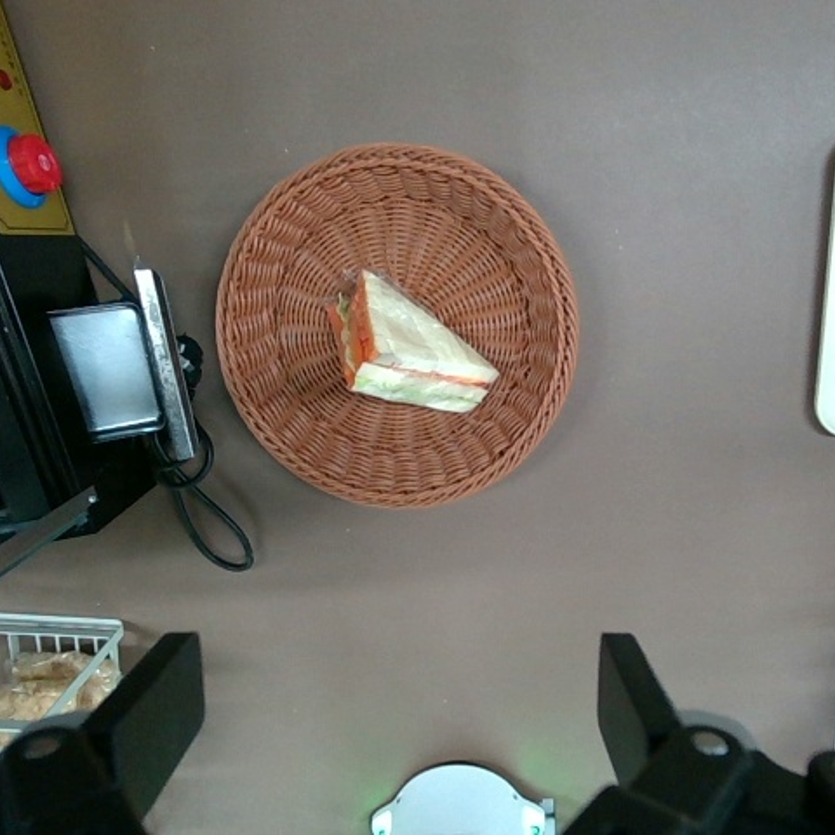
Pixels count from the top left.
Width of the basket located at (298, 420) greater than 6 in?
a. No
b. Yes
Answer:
b.
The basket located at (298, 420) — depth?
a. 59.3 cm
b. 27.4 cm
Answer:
a.
